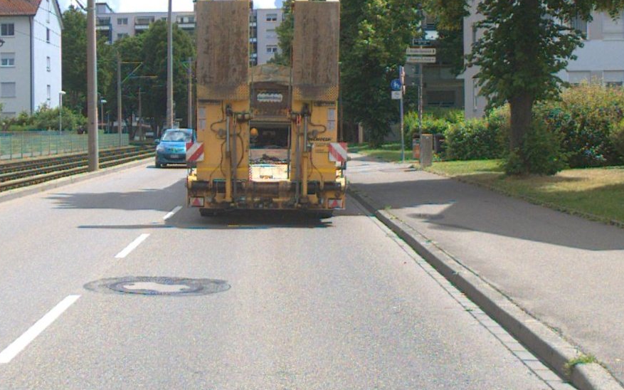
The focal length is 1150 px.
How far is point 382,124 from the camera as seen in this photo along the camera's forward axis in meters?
71.8

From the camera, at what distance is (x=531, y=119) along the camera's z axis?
27452mm

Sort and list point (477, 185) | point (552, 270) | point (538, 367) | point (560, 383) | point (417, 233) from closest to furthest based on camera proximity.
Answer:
point (560, 383)
point (538, 367)
point (552, 270)
point (417, 233)
point (477, 185)

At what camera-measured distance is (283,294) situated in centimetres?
1066

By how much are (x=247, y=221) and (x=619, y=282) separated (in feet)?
29.9

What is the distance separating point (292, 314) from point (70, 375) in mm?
2846

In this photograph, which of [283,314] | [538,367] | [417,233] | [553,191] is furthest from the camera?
[553,191]

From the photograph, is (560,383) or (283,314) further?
(283,314)

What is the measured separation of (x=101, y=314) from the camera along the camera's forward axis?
9376 millimetres

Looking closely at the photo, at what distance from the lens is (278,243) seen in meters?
15.4

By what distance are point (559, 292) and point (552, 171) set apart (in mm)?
17482

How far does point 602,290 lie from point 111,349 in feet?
15.0

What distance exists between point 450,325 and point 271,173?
9440 millimetres

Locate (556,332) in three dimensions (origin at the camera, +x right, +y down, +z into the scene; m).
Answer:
(1.72, 0.92, 8.28)

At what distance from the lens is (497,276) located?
443 inches

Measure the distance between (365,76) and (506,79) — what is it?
147 feet

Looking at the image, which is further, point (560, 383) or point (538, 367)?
point (538, 367)

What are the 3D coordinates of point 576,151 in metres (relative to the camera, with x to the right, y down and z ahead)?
(6.14, -0.97, 27.08)

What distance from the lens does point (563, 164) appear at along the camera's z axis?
1274 inches

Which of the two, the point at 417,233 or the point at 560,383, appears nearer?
the point at 560,383

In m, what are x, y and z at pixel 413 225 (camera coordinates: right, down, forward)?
(1.49, 0.42, 17.16)

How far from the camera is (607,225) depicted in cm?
1619

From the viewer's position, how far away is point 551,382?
23.8 ft
